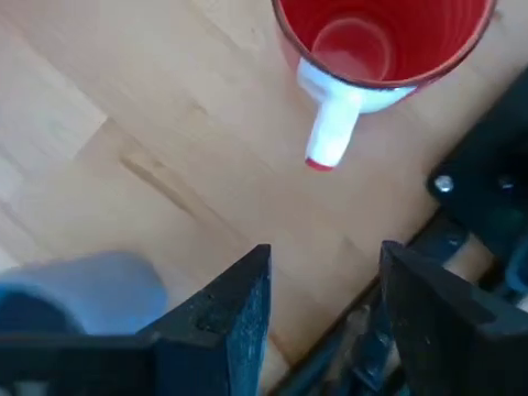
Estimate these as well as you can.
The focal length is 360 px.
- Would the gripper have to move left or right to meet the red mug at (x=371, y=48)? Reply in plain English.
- My answer: right.
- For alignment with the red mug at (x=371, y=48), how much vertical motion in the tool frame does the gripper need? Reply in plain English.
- Go 6.5 cm up.
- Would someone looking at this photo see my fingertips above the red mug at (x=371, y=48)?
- No.
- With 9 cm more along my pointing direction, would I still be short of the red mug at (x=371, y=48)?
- yes
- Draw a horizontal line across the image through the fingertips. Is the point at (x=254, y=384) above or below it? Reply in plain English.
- In the image, the point at (x=254, y=384) is below the fingertips.
